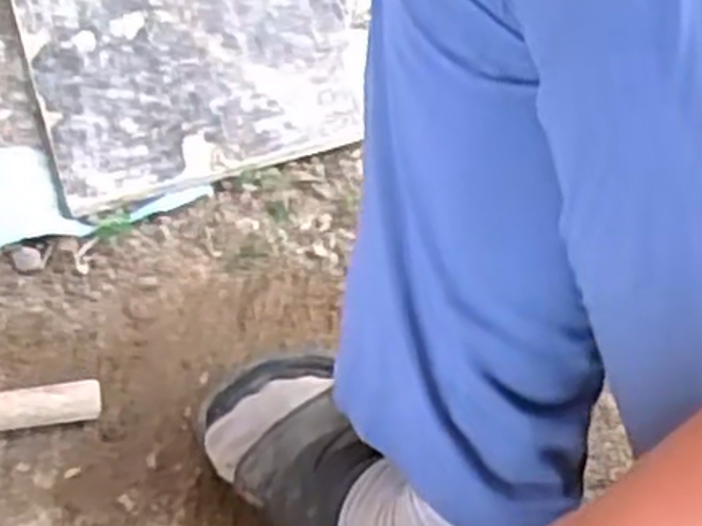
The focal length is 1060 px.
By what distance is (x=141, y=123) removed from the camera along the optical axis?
0.808 meters

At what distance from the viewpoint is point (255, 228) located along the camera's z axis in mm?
793

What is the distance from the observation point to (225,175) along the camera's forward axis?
2.630ft

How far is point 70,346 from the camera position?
746 mm

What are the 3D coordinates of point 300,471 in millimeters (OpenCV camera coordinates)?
(-30, 125, 631)

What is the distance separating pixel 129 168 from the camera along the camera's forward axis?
787mm

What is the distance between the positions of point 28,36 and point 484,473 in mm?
528

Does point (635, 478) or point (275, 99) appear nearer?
point (635, 478)

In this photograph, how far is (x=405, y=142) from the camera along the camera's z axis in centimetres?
48.2

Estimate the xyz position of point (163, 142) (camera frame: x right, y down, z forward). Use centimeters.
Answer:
(-14.1, -9.0, 80.2)

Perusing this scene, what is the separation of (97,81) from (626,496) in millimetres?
593

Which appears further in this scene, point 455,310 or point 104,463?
point 104,463

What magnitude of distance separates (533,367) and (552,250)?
2.40 inches

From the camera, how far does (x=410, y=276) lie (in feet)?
1.687

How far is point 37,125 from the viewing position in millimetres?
816

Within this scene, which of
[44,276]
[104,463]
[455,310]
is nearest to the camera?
[455,310]

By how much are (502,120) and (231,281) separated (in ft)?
1.153

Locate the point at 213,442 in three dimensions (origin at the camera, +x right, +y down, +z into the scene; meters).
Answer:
(-0.089, 0.117, 0.681)

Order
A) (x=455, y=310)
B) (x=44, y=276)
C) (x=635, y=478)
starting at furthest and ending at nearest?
(x=44, y=276), (x=455, y=310), (x=635, y=478)

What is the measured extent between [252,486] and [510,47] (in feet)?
1.067

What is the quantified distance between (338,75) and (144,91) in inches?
5.88

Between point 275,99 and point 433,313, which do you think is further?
point 275,99

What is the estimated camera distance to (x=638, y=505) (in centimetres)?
34.1
